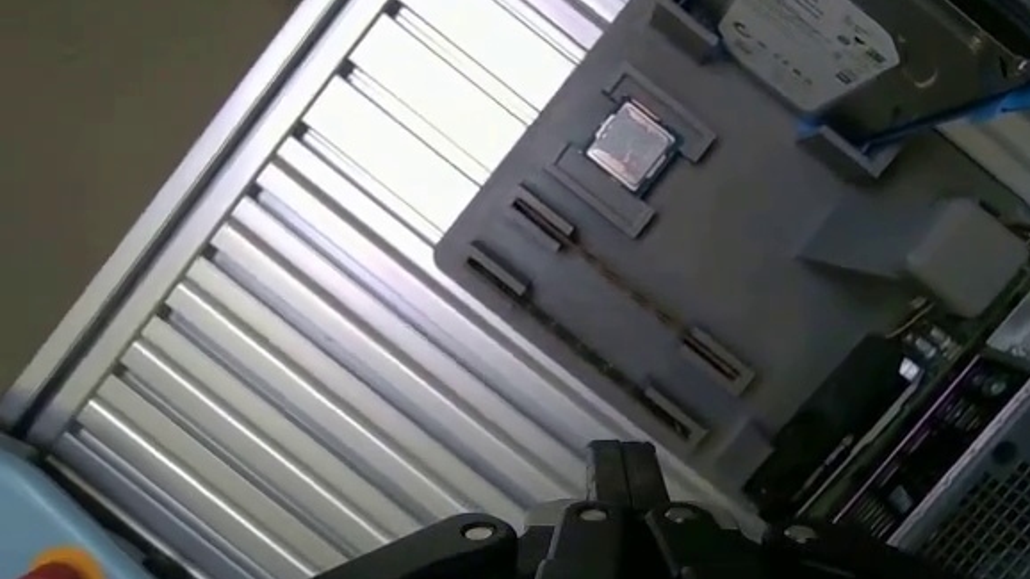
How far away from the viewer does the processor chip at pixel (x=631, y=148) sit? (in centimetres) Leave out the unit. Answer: 33.6
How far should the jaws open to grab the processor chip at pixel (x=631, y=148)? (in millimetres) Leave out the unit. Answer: 34
